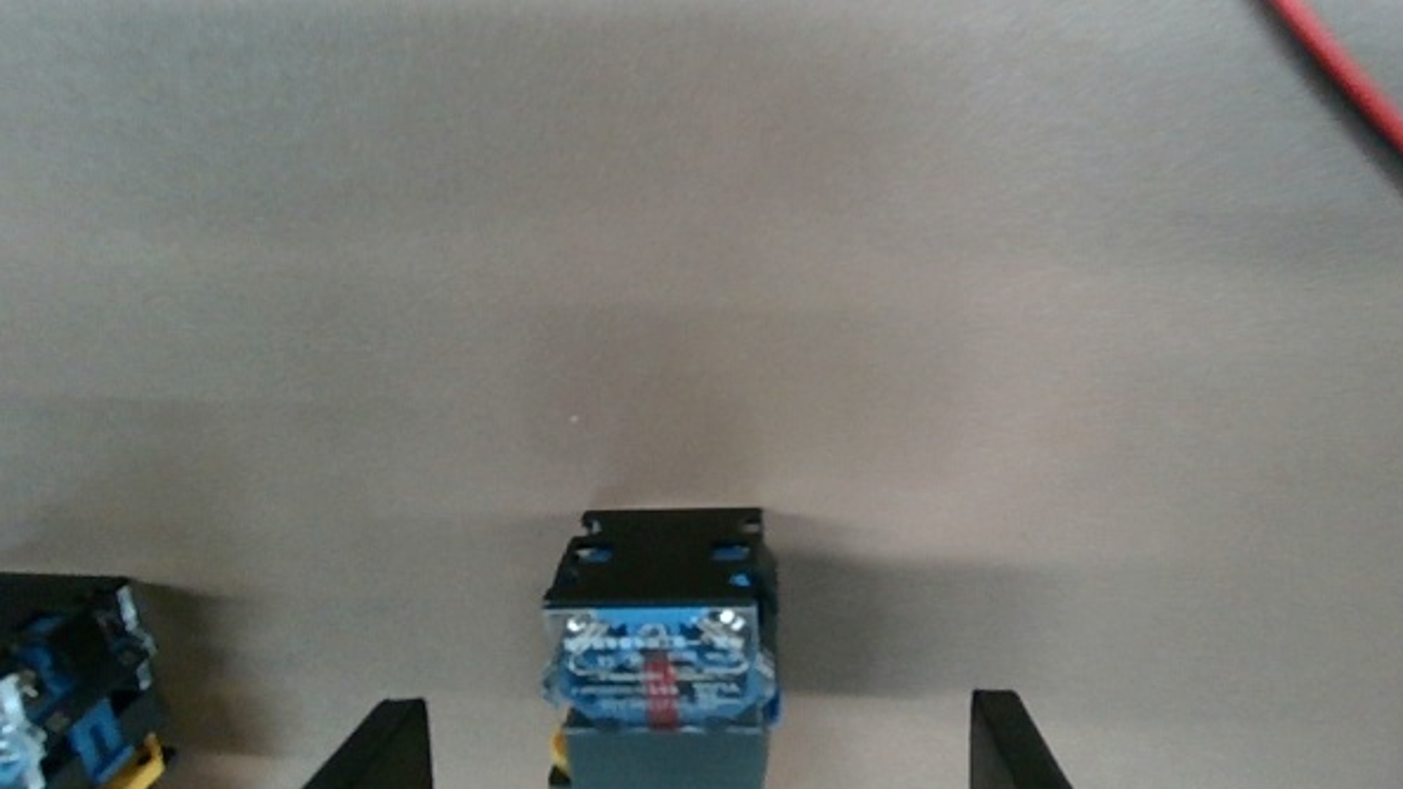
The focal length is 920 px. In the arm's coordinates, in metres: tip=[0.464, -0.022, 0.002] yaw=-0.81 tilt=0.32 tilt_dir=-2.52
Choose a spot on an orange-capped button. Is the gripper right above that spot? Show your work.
Orange-capped button: pixel (664, 664)
Where the gripper would land: (705, 715)
Gap right in the picture ≈ -0.003 m
Gap up in the picture ≈ 0.024 m
Picture right, in the arm's axes = (cos(yaw), sin(yaw)) = (cos(-0.81), sin(-0.81)) = (0.689, -0.724)
Picture up, in the arm's axes = (-sin(yaw), cos(yaw)) = (0.724, 0.689)
Move = gap right · picture right + gap up · picture up = -0.003 · (0.689, -0.724) + 0.024 · (0.724, 0.689) = (0.015, 0.019) m
Goal = tip + move = (0.464, -0.022) + (0.015, 0.019) = (0.479, -0.003) m
Distance to move = √(0.015² + 0.019²) = 0.024 m
Lined up (within 0.02 m)? 0.024 ≥ 0.02, so no
